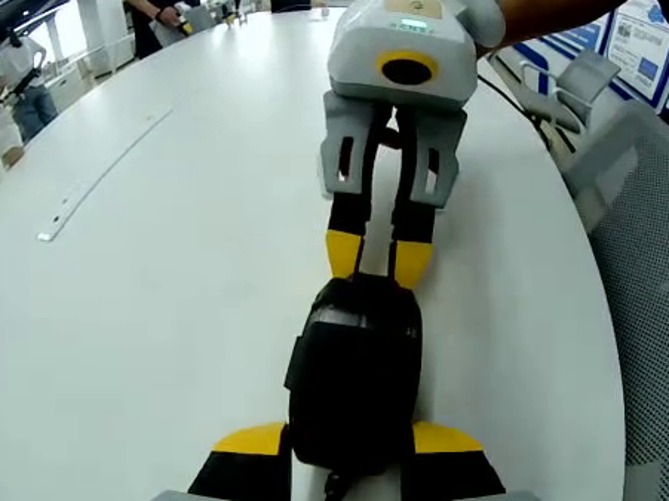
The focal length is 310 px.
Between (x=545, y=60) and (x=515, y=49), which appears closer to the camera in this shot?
(x=545, y=60)

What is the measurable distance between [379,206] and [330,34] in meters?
0.84

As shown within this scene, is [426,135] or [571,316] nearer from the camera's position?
[426,135]

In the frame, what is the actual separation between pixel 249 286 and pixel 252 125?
0.26m

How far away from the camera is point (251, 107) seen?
425 millimetres

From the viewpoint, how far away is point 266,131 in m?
0.37

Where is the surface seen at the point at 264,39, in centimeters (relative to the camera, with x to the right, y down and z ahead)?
(-22.9, -67.1, 80.9)

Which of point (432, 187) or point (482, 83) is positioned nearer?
point (432, 187)

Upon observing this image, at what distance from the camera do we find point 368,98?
163mm

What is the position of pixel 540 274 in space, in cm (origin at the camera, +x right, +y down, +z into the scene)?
(17.6, 1.7, 22.6)

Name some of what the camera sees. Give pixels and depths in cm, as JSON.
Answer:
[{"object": "case", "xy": [356, 371], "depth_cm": 9.4}]

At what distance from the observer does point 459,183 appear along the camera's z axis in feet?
0.98

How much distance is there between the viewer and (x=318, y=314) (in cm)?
10.6

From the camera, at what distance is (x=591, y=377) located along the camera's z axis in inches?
6.55

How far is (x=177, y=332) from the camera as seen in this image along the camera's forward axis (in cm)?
19.7

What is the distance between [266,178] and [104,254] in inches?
7.12

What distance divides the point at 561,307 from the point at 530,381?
0.08 meters

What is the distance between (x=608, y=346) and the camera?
0.18m
